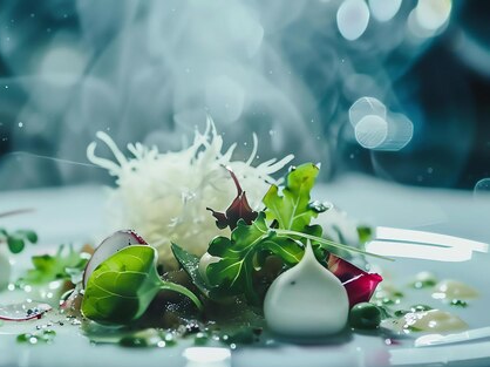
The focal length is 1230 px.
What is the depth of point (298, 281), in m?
0.331
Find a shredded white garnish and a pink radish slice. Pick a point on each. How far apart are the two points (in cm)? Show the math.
Shredded white garnish: at (181, 189), depth ≈ 40.1 cm
Pink radish slice: at (110, 250), depth ≈ 37.3 cm
Gap across the image ≈ 2.9 cm
Depth gap = 40.1 − 37.3 = 2.8 cm
Straight-line distance = √(gap across the image² + depth gap²) = √(2.9² + 2.8²) = 4.0 cm
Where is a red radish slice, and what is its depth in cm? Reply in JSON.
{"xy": [19, 311], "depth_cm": 36.9}
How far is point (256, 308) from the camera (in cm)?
35.2
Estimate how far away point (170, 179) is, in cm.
40.8
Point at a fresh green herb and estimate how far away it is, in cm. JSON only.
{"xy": [266, 240], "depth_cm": 34.7}
